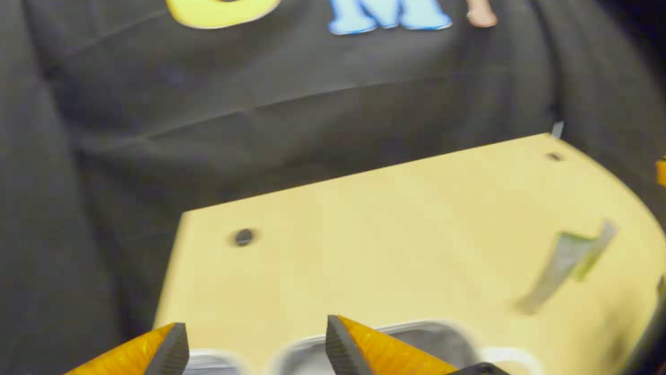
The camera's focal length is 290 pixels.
What's the 3D distance pixel (175,338) to pixel (366,13)? (Unit: cm)
89.0 centimetres.
please estimate depth for pixel (175,338)
(Unit: cm)
9.9 centimetres.
From the camera, how far is pixel (366,13)? (Unit: cm)
68.8 centimetres.
Could you check if pixel (369,80) is closer to the camera than 30 centimetres?
No.
Depth reading at pixel (112,136)? (Unit: cm)
68.3 centimetres.
